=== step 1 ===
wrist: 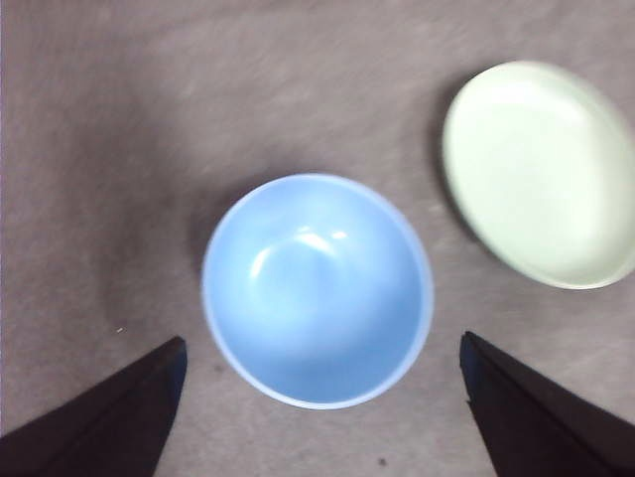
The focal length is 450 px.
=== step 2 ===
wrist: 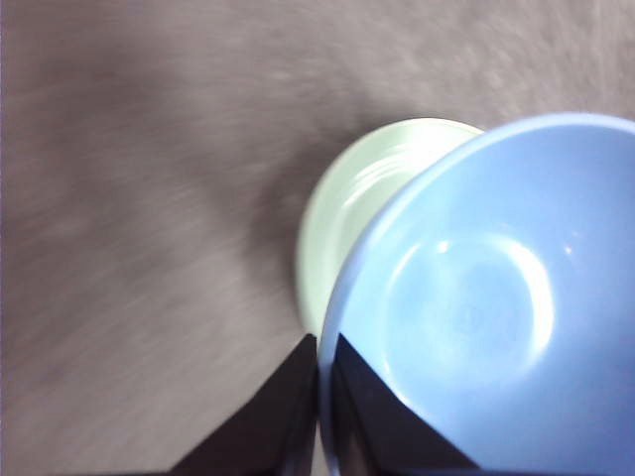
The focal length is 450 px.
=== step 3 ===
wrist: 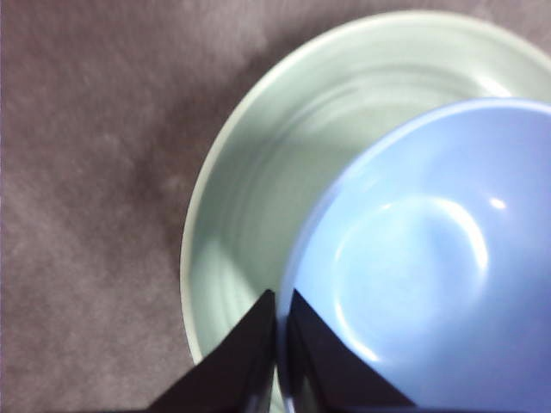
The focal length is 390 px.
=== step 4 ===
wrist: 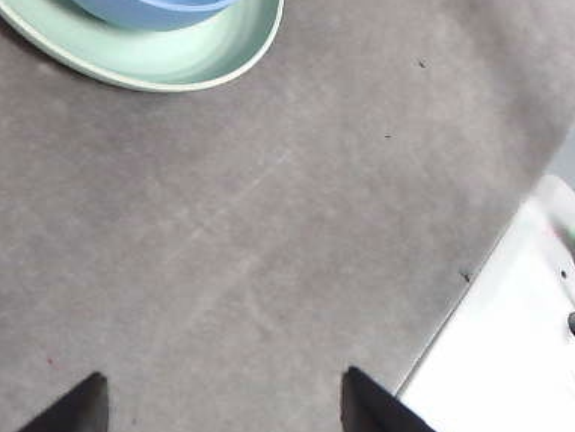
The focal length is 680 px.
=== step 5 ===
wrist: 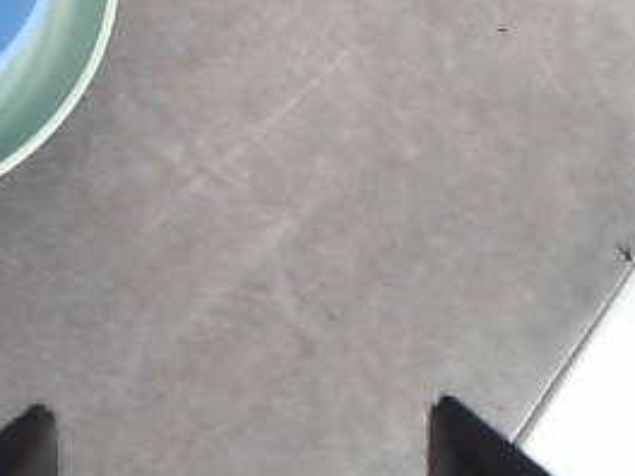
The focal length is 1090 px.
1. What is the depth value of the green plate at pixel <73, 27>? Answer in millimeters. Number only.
309
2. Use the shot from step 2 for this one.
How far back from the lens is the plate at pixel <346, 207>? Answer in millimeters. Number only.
288
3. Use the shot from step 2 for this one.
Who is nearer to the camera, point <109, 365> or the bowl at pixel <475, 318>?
bowl at pixel <475, 318>
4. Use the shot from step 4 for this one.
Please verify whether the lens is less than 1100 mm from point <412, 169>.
Yes.
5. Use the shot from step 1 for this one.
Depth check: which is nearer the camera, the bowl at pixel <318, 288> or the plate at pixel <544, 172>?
bowl
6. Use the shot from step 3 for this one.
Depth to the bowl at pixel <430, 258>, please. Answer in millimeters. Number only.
167
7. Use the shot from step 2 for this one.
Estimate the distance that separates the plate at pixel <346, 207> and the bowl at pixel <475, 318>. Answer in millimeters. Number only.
139
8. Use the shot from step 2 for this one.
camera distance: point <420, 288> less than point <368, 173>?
Yes.
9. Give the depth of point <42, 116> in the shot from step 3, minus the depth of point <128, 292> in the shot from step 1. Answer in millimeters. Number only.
-131
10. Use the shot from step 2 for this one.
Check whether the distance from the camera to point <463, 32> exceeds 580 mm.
No.
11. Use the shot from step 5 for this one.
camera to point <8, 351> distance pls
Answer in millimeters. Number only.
314
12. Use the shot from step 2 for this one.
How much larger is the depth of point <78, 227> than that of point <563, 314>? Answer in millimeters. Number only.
80
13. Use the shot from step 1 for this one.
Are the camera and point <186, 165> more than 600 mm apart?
No.
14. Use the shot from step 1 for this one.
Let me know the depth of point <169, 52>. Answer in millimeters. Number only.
329
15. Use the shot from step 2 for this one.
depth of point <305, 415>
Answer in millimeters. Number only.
92
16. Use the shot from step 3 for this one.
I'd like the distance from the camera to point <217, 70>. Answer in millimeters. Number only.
164
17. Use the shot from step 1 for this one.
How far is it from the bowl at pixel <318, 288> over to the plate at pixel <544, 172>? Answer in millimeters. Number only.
237
